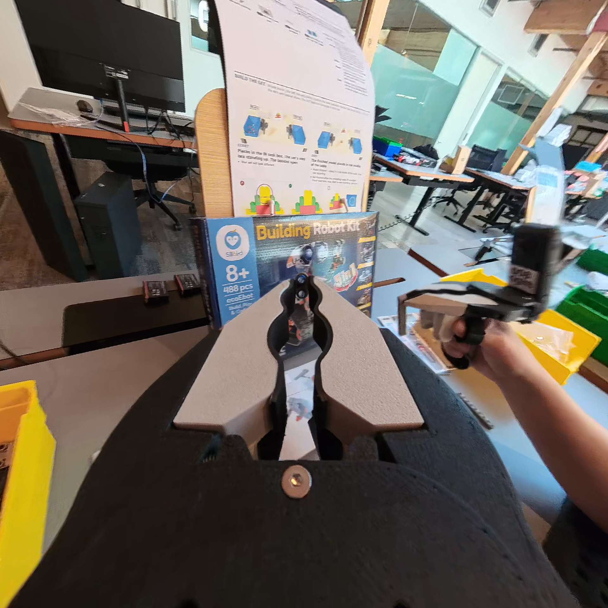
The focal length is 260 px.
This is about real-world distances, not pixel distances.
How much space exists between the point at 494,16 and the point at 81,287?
7279 millimetres

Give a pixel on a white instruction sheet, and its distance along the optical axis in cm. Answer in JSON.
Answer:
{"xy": [296, 115], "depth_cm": 39.3}

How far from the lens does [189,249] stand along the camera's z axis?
1.914 metres

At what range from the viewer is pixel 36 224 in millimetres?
1267

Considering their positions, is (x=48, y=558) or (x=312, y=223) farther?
(x=312, y=223)

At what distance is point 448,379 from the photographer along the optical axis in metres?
0.502

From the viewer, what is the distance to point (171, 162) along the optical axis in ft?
4.453

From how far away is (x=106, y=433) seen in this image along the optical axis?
307 millimetres

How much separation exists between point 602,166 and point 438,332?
7.848 metres

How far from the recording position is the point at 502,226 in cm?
424.7

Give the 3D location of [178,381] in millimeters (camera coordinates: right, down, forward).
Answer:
(-37, 23, 76)

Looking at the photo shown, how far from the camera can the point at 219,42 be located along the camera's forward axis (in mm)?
317

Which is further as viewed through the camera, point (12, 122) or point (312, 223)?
point (12, 122)

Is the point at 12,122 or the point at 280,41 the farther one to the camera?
the point at 12,122

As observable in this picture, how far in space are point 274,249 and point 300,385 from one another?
0.218m

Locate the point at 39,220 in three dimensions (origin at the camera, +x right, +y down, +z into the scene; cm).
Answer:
(-128.9, -40.4, 124.1)

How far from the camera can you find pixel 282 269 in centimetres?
37.7

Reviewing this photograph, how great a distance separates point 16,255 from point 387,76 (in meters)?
5.307
